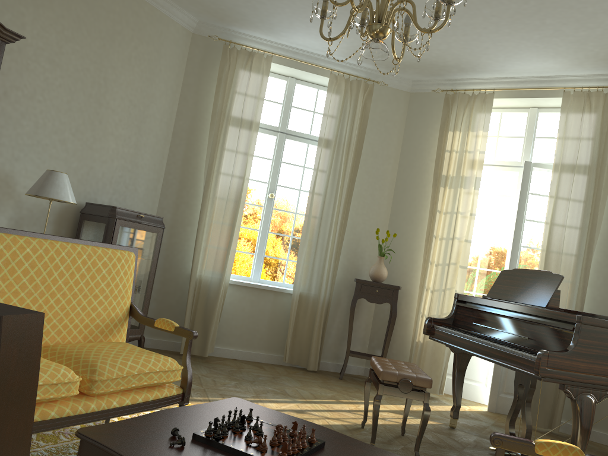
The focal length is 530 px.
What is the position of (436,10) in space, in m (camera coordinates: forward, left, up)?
(2.40, -0.60, 0.99)

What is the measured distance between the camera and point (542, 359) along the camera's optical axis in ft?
10.4

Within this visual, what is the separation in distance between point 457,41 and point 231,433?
454cm

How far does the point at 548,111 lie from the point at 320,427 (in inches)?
199

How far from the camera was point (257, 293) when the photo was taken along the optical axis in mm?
5979

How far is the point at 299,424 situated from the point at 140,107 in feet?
13.5

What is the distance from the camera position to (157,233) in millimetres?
5041

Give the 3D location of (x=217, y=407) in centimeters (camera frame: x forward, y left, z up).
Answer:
(228, 37, -77)

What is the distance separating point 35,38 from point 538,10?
13.8 ft

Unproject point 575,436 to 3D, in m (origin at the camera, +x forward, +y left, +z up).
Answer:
(3.24, -1.67, -1.29)

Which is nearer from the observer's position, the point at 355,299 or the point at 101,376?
the point at 101,376

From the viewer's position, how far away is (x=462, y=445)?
4113 mm

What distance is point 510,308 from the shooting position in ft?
12.9

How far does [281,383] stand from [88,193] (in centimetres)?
259

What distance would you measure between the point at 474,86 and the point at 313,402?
156 inches

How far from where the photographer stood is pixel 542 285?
3.82 metres

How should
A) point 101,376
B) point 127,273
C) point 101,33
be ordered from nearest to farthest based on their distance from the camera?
point 101,376 → point 127,273 → point 101,33

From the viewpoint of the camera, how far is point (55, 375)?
7.04ft

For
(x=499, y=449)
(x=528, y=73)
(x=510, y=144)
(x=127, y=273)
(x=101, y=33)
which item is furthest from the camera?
(x=510, y=144)

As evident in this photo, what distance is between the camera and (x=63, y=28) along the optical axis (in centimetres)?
458

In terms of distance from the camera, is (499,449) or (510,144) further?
(510,144)

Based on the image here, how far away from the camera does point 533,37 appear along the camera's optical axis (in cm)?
486

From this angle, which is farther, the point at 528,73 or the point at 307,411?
the point at 528,73
